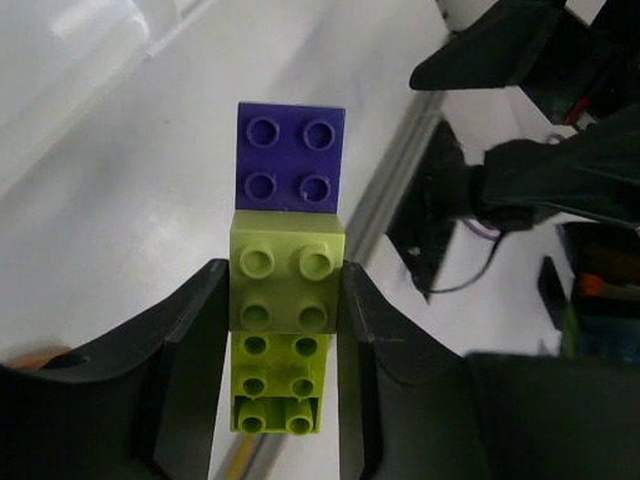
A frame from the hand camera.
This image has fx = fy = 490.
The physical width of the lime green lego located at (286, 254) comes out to 1.2in.
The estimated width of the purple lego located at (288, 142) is 1.2in.
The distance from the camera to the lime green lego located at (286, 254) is 5.2in.
